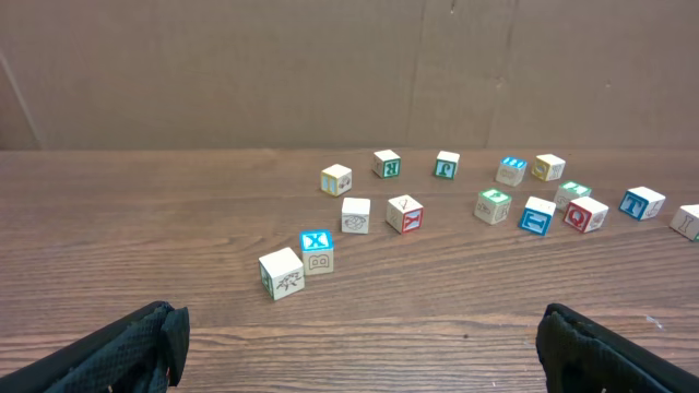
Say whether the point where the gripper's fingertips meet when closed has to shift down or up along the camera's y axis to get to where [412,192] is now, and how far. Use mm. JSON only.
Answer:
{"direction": "up", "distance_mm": 41}

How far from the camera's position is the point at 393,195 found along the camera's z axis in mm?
483

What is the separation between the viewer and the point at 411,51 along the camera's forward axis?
1.807ft

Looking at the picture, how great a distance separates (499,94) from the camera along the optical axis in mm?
592

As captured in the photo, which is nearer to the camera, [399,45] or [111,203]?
[111,203]

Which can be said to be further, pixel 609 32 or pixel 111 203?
pixel 609 32

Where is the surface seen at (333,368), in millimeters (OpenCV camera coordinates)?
(-12, 127, 262)

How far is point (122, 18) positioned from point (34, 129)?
25.8 centimetres

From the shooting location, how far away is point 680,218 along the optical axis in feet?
1.380

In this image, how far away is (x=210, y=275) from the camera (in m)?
0.342

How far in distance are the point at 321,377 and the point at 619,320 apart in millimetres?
264

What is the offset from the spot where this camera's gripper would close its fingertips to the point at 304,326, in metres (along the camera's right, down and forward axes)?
(-0.037, 0.073, 0.198)

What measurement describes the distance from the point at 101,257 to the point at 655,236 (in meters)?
0.622

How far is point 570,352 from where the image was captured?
0.075 meters

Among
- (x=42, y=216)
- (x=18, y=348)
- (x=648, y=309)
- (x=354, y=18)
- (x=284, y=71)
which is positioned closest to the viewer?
(x=18, y=348)

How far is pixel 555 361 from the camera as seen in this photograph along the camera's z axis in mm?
81

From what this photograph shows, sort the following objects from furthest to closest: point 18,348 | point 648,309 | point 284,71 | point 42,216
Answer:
point 284,71 > point 42,216 > point 648,309 > point 18,348

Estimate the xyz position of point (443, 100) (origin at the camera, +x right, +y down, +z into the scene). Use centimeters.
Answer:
(15.7, -16.2, 59.3)

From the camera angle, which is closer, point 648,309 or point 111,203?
point 648,309

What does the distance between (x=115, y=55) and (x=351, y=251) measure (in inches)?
18.92

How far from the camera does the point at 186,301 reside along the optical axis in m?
0.313

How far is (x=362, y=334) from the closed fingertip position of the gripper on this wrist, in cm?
20.9

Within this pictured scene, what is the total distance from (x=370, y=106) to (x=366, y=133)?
49 mm

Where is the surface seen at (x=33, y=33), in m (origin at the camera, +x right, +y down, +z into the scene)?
(-0.465, -0.242, 0.517)

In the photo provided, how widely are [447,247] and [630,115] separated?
50.1cm

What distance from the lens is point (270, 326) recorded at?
292mm

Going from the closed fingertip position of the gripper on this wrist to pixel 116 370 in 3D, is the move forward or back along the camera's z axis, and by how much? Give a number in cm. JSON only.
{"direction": "back", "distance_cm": 2.1}
